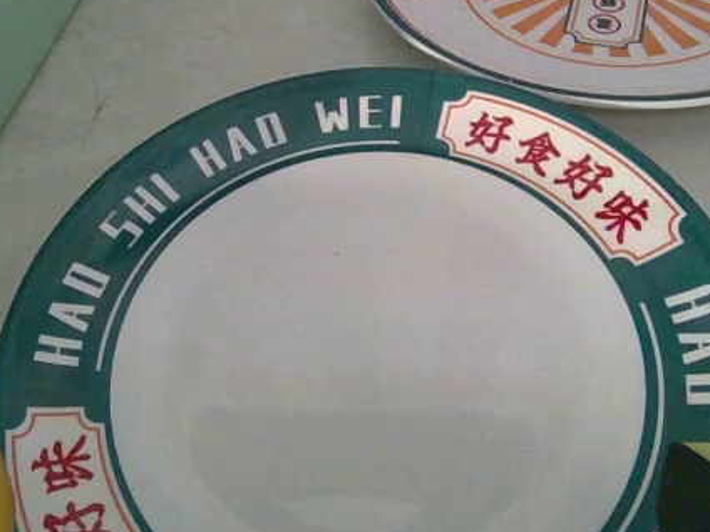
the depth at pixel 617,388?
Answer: 16.2 centimetres
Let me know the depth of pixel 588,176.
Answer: 18.7 centimetres
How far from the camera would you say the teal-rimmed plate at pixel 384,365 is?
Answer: 17.2 centimetres
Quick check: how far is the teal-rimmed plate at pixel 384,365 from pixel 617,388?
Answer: 5.6 centimetres
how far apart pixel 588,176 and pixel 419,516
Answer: 10.3 centimetres
